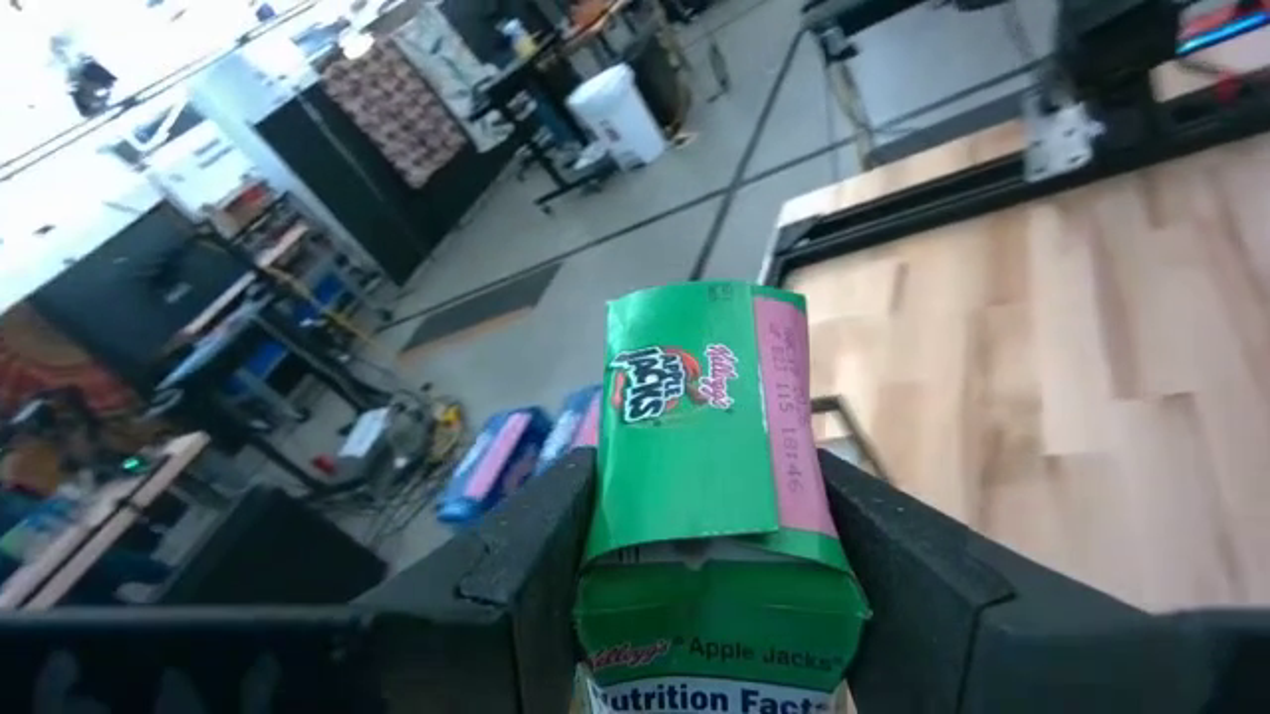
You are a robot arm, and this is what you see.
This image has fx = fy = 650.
Depth reading at the green cereal box at (x=721, y=611)? The camera is 0.08 m from the green cereal box at (x=721, y=611).
Would the white bin at (x=606, y=102) go between two walls 0.3 m apart? No
Compute the real length of the white bin at (x=606, y=102). Looks like 0.62 m.
